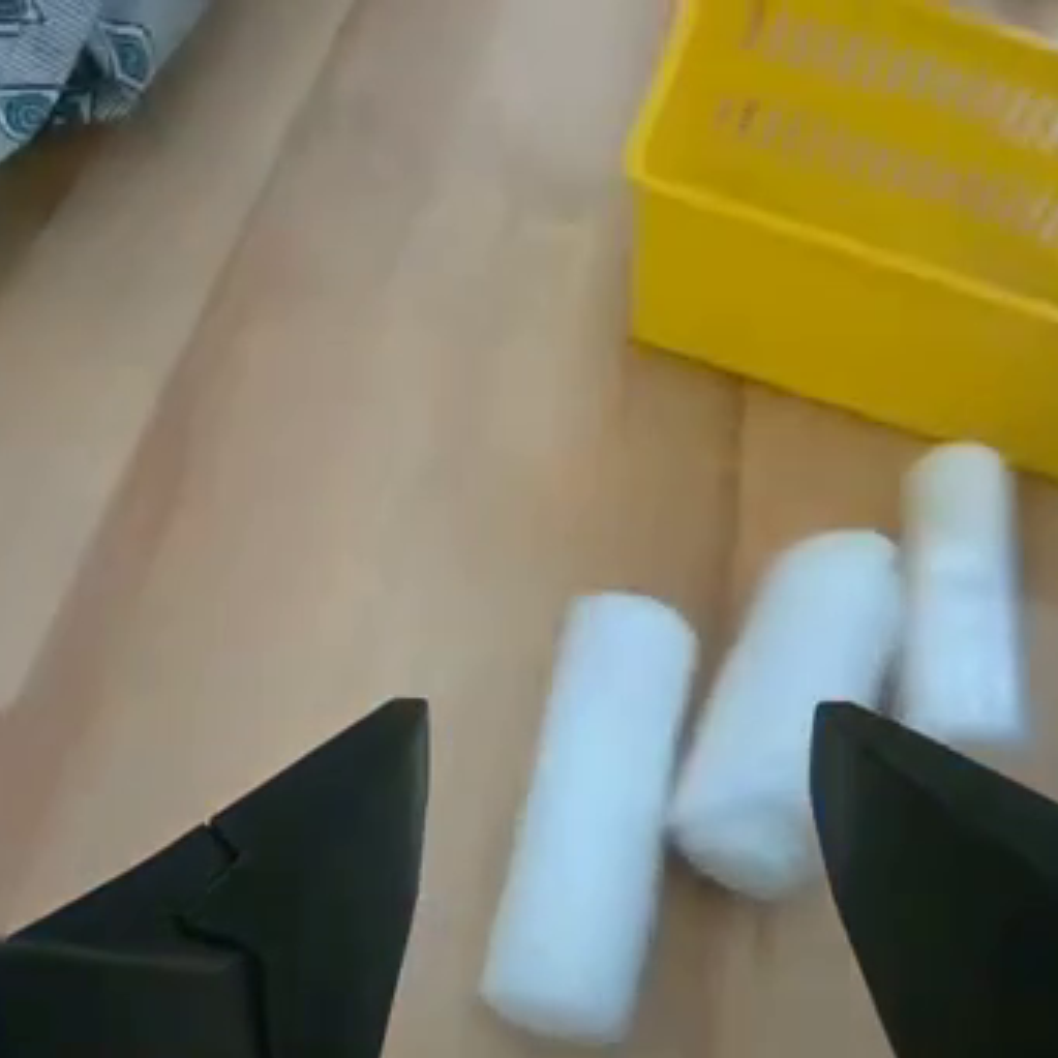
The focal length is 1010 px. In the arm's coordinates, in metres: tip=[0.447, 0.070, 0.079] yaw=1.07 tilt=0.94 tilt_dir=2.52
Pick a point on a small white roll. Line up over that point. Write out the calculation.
Small white roll: pixel (584, 888)
Where the gripper would land: (540, 906)
Gap right in the image ≈ 0.007 m
Gap up in the image ≈ 0.003 m
Image right, in the arm's axes = (cos(yaw), sin(yaw)) = (cos(1.07), sin(1.07)) = (0.480, 0.877)
Image up, in the arm's axes = (-sin(yaw), cos(yaw)) = (-0.877, 0.480)
Move = gap right × image right + gap up × image up = 0.007 × (0.480, 0.877) + 0.003 × (-0.877, 0.480) = (0.001, 0.008) m
New position = tip + move = (0.447, 0.070) + (0.001, 0.008) = (0.448, 0.078) m
Length of the move = √(0.001² + 0.008²) = 0.008 m
Lined up to begin with (within 0.02 m)? 0.008 < 0.02, so yes
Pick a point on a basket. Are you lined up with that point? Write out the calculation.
Basket: pixel (957, 246)
Where the gripper would land: (540, 906)
Gap right in the image ≈ 0.128 m
Gap up in the image ≈ 0.200 m
Image right, in the arm's axes = (cos(yaw), sin(yaw)) = (cos(1.07), sin(1.07)) = (0.480, 0.877)
Image up, in the arm's axes = (-sin(yaw), cos(yaw)) = (-0.877, 0.480)
Move = gap right × image right + gap up × image up = 0.128 × (0.480, 0.877) + 0.200 × (-0.877, 0.480) = (-0.114, 0.208) m
New position = tip + move = (0.447, 0.070) + (-0.114, 0.208) = (0.333, 0.278) m
Length of the move = √((-0.114)² + 0.208²) = 0.237 m
Lined up (within 0.02 m)? 0.237 ≥ 0.02, so no
